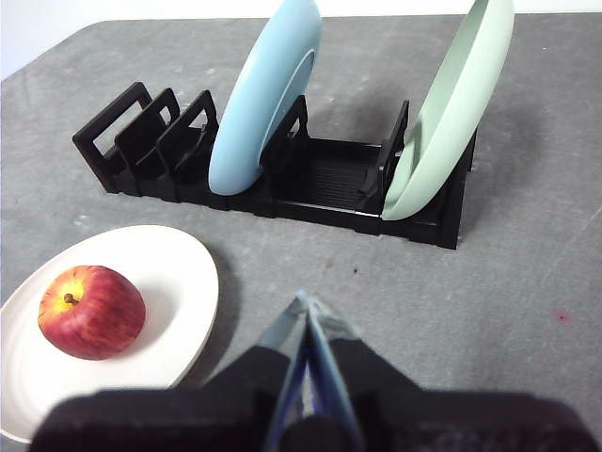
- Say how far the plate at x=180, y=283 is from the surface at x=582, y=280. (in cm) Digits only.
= 33.1
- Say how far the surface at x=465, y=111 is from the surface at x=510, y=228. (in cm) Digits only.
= 16.1
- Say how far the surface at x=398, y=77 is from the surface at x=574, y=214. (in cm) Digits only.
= 29.9
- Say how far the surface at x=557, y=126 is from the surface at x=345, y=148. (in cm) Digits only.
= 22.5
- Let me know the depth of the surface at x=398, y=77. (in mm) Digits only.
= 575
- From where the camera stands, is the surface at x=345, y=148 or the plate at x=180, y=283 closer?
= plate at x=180, y=283
